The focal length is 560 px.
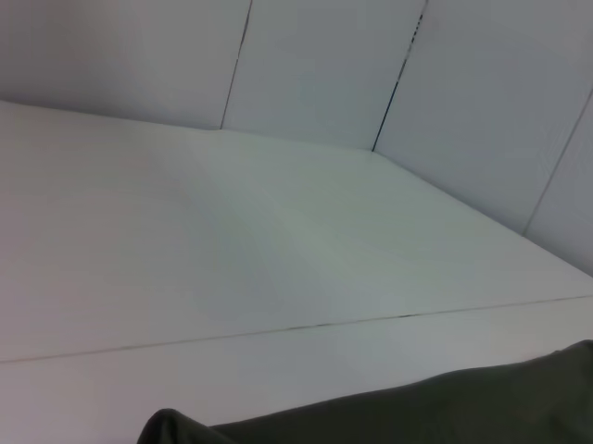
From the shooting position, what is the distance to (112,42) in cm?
86.9

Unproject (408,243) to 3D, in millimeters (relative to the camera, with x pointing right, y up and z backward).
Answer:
(163, -25, -785)

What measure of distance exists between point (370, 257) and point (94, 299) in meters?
0.356

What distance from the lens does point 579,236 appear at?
0.957m

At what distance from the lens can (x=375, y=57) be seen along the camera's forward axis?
3.834ft

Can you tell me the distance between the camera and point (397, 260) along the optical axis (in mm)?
713

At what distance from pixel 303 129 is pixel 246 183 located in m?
0.370

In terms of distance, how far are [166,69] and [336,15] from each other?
1.146 feet

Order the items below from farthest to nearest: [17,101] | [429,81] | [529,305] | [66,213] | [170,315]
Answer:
[429,81] → [17,101] → [529,305] → [66,213] → [170,315]

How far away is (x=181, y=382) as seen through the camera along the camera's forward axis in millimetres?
382

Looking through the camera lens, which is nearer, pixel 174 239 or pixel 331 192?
pixel 174 239

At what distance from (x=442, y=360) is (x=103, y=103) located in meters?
0.665

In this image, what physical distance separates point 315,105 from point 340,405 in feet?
2.692

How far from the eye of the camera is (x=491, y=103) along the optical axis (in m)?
1.076

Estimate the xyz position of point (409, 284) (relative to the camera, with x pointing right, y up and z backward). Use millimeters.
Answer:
(137, -68, -653)

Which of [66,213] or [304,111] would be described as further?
[304,111]

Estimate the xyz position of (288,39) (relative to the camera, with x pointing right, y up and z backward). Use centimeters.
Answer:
(-0.4, 34.2, -103.5)

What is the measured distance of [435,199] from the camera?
1.055 m

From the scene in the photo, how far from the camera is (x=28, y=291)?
0.426m

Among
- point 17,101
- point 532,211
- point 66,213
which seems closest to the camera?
point 66,213

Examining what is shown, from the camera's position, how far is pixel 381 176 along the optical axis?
109.0 centimetres

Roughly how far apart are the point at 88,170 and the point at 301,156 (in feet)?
1.486
